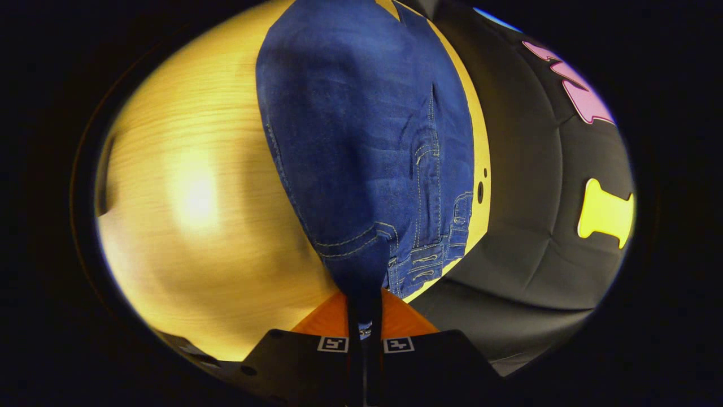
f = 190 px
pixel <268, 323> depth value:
92 mm.
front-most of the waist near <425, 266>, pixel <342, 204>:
Pixel <342, 204>.
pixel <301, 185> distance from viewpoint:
92 mm.
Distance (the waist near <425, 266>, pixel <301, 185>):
154 mm.
